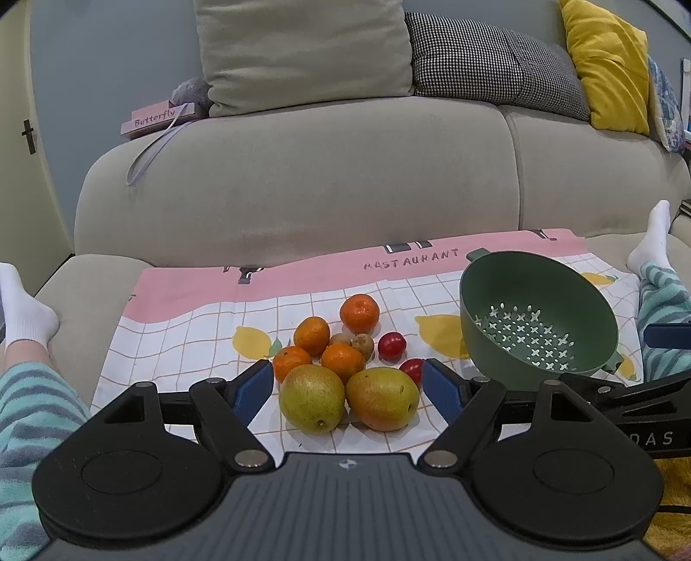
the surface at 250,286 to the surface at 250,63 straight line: 42.7 centimeters
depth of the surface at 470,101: 57.4 centimeters
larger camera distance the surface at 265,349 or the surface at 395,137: the surface at 395,137
